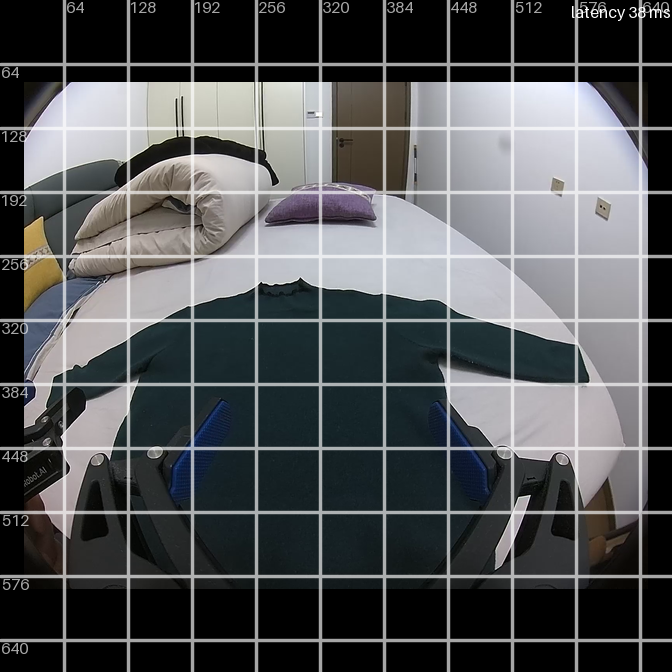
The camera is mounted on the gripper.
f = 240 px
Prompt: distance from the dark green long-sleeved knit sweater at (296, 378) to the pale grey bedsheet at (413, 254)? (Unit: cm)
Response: 51.6cm

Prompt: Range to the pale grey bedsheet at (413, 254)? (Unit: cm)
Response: 65.2cm

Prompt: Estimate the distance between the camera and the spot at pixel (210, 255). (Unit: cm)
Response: 67.7cm

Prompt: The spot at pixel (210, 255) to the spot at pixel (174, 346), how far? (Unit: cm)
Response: 42.4cm

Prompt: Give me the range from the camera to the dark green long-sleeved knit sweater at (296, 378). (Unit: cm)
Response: 33.5cm

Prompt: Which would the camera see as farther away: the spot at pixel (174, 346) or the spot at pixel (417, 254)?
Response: The spot at pixel (417, 254)

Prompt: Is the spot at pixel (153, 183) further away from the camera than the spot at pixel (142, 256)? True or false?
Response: False

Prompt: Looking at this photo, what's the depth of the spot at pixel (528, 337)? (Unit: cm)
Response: 38.3cm

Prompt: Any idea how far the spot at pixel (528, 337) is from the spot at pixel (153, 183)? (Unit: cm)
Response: 108.4cm

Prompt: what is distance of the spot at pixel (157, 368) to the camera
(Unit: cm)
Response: 33.5cm

